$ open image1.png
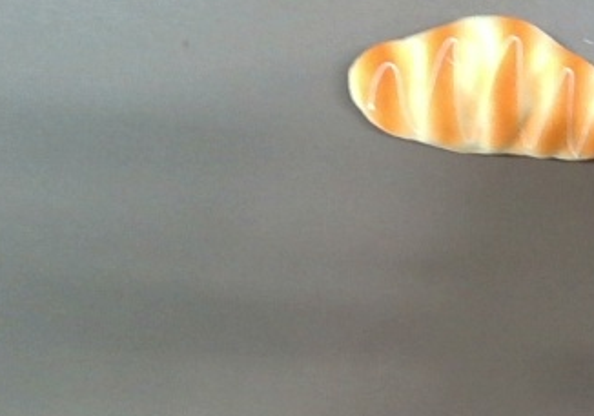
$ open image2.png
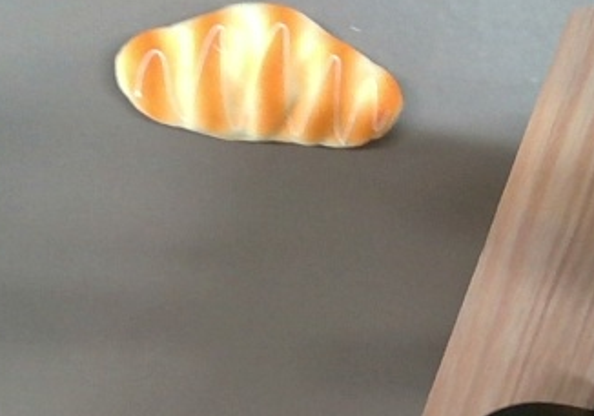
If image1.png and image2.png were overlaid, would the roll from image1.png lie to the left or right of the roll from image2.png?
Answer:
Right
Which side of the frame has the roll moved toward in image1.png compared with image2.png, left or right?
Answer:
Right
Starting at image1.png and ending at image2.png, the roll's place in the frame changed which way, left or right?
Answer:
Left
